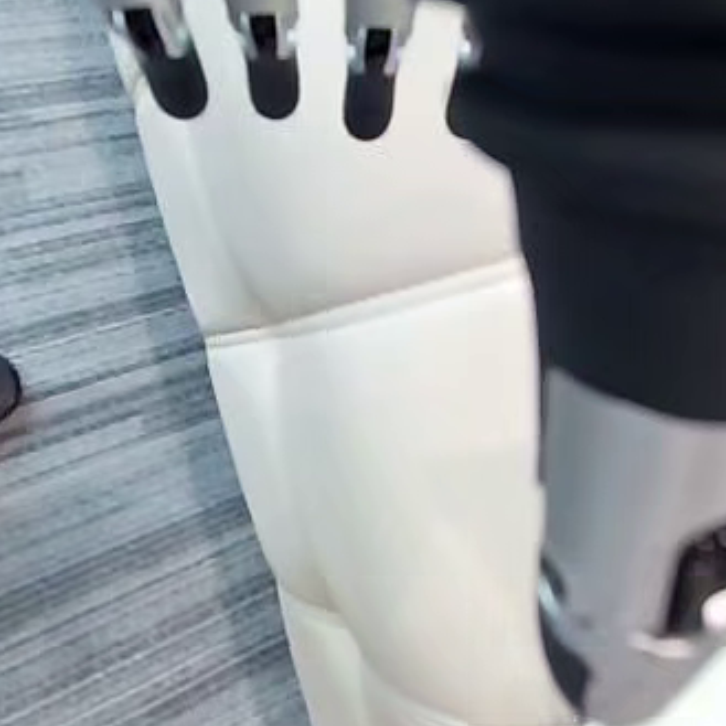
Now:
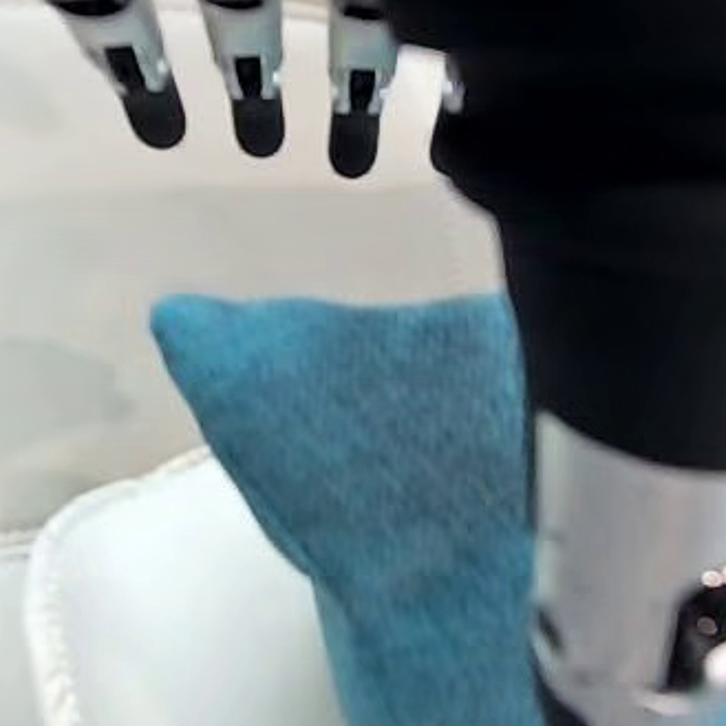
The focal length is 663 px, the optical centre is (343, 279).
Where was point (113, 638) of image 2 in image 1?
out of view
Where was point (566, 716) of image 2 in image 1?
on the gripper
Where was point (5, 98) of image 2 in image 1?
hidden
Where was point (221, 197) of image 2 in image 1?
out of view
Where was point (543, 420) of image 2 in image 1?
on the gripper
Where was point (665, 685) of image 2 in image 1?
on the gripper
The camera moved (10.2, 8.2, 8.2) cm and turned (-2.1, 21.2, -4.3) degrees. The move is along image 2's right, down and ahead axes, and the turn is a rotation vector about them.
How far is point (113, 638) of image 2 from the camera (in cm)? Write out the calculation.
Match in image 1: out of view, so can't triangulate
Depth by eye ~ 18.9 cm
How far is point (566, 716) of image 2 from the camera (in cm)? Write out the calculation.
Match in image 1: it moves with the camera, so can't triangulate
Depth by eye ~ 8.6 cm
